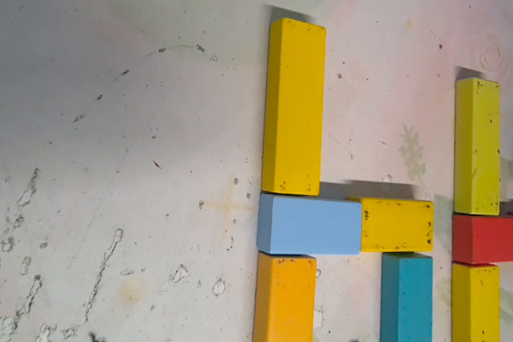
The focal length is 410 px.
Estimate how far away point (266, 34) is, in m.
0.23
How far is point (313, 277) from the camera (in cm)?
22.0
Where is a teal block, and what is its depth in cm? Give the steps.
Pixel: (405, 278)
Edge pixels: (381, 328), (432, 329)
Span in the image = sqrt((432 - 381)**2 + (329 - 328)**2) = 51 px
True span ~ 3.2 cm
Distance from the camera = focal length * true span / span in the image = 410 * 3.2 / 51 = 25.7 cm
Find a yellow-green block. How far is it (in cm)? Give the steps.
Pixel: (474, 278)
Edge pixels: (451, 339), (500, 339)
Span in the image = 500 - 451 = 49 px
True span ~ 3.4 cm
Distance from the camera = focal length * true span / span in the image = 410 * 3.4 / 49 = 28.4 cm
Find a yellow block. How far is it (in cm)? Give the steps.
Pixel: (293, 132)
Edge pixels: (289, 193), (299, 21)
Span in the image = sqrt((299 - 289)**2 + (193 - 21)**2) = 172 px
True span ~ 8.8 cm
Distance from the camera = focal length * true span / span in the image = 410 * 8.8 / 172 = 21.0 cm
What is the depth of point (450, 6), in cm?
29.5
